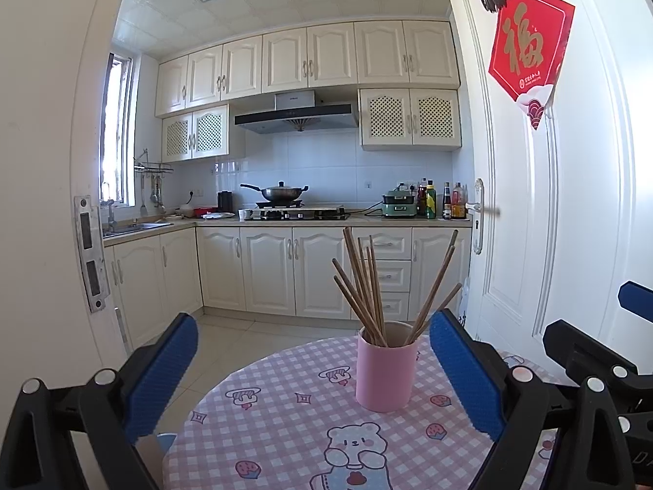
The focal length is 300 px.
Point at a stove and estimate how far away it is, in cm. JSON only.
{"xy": [269, 213], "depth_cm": 227.0}
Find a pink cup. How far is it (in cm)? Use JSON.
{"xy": [383, 371], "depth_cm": 34.2}
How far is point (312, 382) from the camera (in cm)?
43.1
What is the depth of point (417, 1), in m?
1.598
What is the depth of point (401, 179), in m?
2.383
